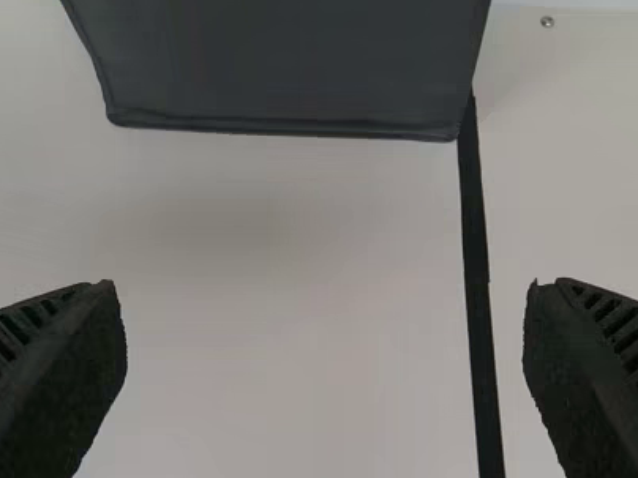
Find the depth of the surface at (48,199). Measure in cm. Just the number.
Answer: 50.1
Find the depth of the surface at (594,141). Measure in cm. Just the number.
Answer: 52.2
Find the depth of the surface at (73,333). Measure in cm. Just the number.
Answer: 13.6
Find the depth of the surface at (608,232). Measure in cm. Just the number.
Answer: 48.1
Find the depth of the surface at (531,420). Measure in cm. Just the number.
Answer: 41.5
